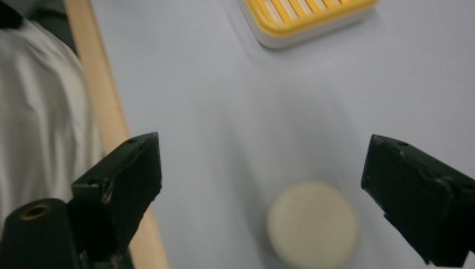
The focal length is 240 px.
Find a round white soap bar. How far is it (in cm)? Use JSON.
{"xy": [311, 230], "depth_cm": 17.2}
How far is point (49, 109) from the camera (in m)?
0.229
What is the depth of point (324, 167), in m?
0.222
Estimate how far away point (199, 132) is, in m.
0.229
